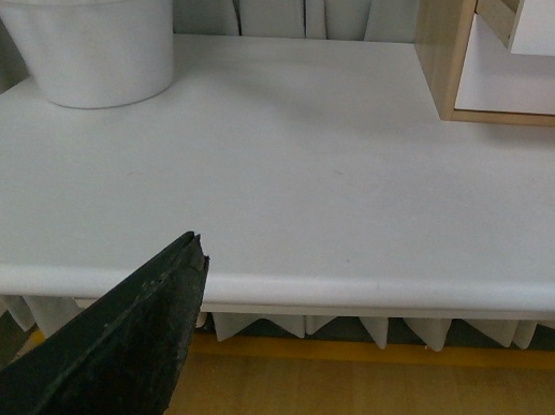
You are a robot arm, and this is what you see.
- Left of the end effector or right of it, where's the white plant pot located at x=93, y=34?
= left
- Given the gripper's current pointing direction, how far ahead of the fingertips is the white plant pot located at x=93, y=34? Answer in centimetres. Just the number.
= 33.6
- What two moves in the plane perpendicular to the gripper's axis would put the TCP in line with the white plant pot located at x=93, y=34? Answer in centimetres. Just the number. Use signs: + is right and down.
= (-24.0, 3.0)
